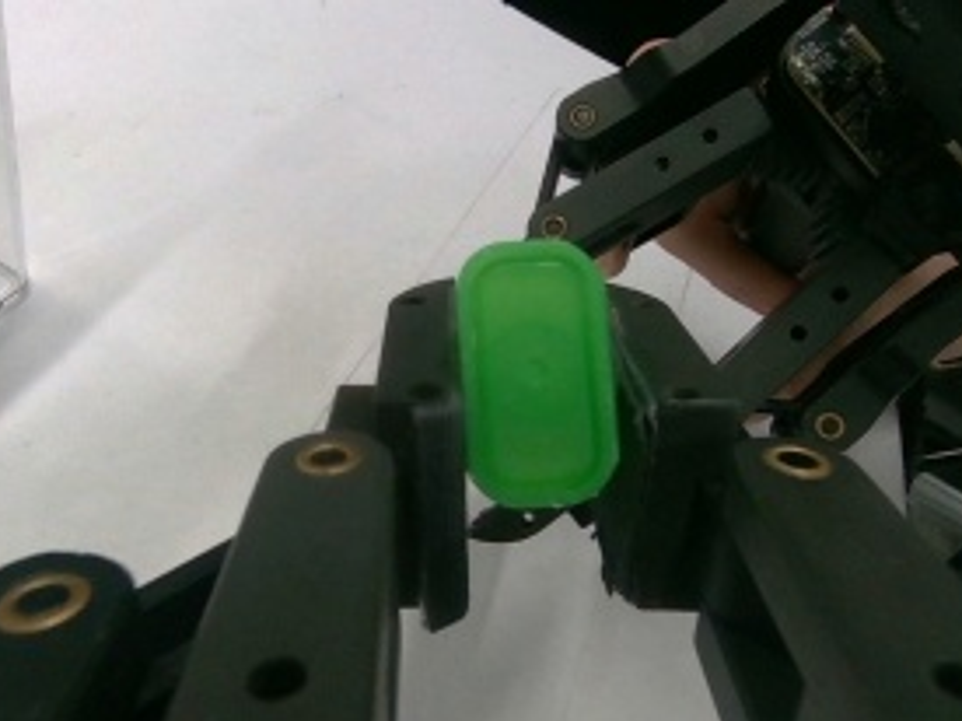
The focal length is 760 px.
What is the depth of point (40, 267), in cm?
20.9
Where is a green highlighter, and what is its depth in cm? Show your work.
Position in the image: (533, 292)
Edges: (526, 244), (548, 506)
Apparent span = sqrt((548 - 526)^2 + (506 - 244)^2) = 263 px
Actual span ≈ 3.4 cm
Distance = focal length * actual span / apparent span = 760 * 3.4 / 263 = 9.8 cm
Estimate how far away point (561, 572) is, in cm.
21.2
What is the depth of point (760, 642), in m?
0.079
